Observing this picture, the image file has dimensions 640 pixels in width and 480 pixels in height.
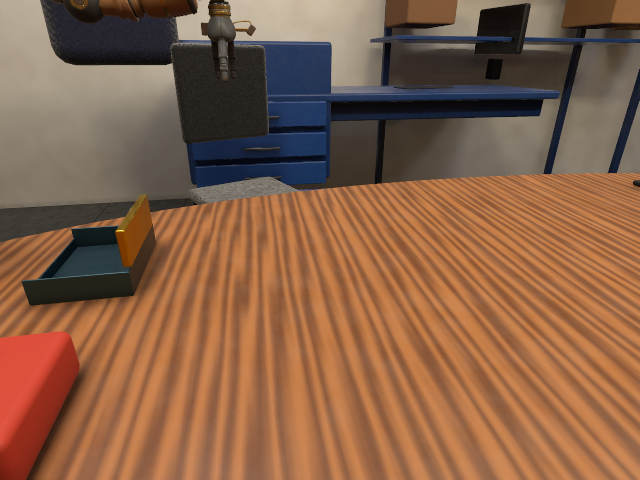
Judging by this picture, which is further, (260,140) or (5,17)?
(5,17)

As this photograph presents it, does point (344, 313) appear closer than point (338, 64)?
Yes

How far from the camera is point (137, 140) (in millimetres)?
3140

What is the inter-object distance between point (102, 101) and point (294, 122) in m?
1.652

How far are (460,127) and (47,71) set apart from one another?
10.846 ft

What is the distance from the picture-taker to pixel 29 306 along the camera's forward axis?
0.528 meters

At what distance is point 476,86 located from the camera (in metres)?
3.001

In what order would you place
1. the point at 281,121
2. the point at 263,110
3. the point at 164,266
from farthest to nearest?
the point at 281,121, the point at 263,110, the point at 164,266

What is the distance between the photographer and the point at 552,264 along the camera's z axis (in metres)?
0.642

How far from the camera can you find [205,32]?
110.6cm

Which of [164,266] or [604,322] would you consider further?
[164,266]

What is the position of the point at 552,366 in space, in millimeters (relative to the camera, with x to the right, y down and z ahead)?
(249, 135, 428)

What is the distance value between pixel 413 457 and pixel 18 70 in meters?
3.579

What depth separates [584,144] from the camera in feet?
12.966

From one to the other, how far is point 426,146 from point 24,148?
10.672 ft

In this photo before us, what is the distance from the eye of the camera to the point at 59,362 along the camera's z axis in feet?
1.211

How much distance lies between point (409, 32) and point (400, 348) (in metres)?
3.346

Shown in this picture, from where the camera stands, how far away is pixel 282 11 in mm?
2978

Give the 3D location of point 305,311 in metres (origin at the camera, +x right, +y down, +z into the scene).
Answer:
(-0.019, 0.093, 0.520)

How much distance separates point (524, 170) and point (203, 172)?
314.5 cm

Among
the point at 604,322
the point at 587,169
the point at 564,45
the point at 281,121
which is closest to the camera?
the point at 604,322

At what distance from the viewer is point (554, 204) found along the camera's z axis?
0.911 metres

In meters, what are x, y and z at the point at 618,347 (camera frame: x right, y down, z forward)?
(0.341, 0.123, 0.457)
